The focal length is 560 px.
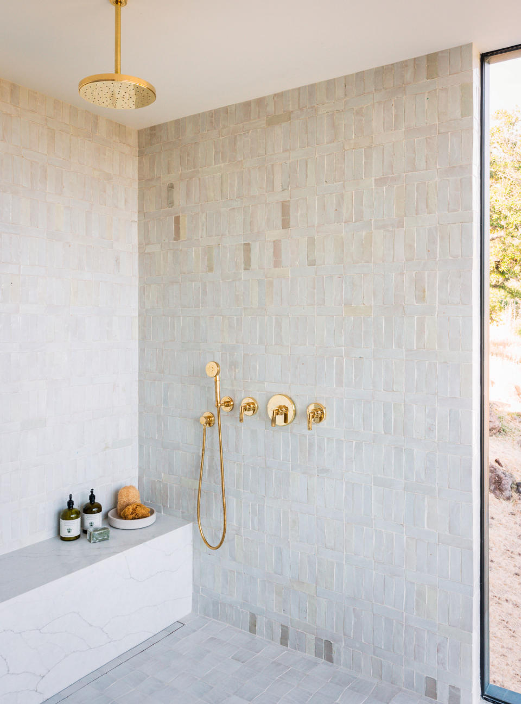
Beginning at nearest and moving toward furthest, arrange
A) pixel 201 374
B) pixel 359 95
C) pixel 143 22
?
1. pixel 143 22
2. pixel 359 95
3. pixel 201 374

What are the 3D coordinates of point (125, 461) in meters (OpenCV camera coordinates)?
(-0.67, 0.54, 2.79)

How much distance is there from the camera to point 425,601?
2037 mm

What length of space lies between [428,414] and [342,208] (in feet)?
2.79

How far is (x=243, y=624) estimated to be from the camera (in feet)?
8.17

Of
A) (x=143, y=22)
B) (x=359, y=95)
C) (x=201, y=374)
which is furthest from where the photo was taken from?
(x=201, y=374)

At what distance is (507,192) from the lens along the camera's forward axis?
1.99m

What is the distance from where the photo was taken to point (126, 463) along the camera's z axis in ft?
9.18

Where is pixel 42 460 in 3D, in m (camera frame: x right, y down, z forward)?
(-0.93, 0.47, 2.41)

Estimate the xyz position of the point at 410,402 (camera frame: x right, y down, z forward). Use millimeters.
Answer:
(550, 186, 2059)

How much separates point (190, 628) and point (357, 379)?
1.36 m

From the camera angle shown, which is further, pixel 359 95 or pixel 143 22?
pixel 359 95

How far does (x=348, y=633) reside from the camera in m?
2.20

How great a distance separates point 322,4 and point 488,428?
1.51m

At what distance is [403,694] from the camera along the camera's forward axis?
206 cm

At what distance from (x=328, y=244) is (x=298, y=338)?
0.40 metres

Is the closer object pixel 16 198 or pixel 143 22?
pixel 143 22

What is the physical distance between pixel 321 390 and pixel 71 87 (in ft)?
5.32

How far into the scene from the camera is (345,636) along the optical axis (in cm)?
221

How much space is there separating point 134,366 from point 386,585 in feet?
5.07

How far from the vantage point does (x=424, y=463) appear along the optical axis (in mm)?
2035

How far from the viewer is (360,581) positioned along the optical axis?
2.18 meters

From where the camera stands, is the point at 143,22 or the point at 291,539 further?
the point at 291,539
